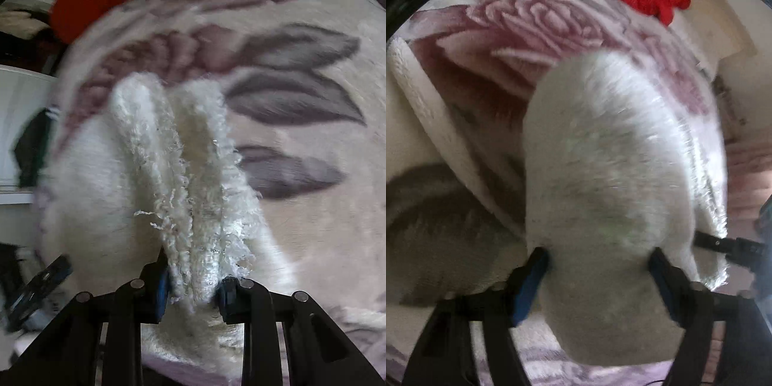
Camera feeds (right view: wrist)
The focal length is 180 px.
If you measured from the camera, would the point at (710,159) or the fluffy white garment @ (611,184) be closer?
fluffy white garment @ (611,184)
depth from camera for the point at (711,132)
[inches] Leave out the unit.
21.1
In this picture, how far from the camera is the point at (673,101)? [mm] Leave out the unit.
377
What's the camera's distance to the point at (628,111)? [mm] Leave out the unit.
111
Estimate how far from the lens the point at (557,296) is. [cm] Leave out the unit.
10.0
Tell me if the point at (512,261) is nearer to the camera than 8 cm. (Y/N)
N
